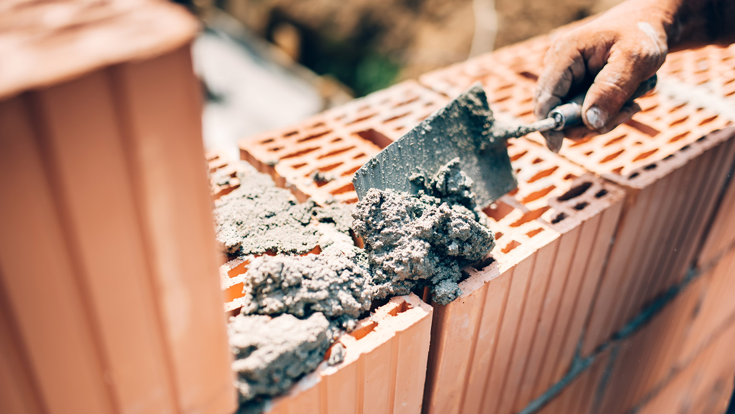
### If I'm looking through this camera, how far away is the clay brick at x=338, y=141? [cm]
Looks like 60.7 cm.

### If I'm looking through this camera, how far away is the mortar lump at x=423, y=234? [cm]
Looks like 45.0 cm.

### If I'm looking through this camera, how far away is point x=292, y=300? [cm]
Looks like 40.6 cm.

### If I'm looking through this camera, how far away is point x=170, y=123? [cm]
Looks like 28.3 cm.

### If I'm looking through this camera, how far away is point x=23, y=129? [cm]
Looks like 25.9 cm.

### If I'm looking through this camera, how far away is point x=119, y=118? [cm]
Looks like 27.1 cm.

### dist the mortar lump at x=423, y=234 to the clay brick at x=338, y=141? [cm]
19.5 cm or so.

### how far point x=170, y=123 from point x=292, y=300
[cm]
They're about 16.8 cm apart.

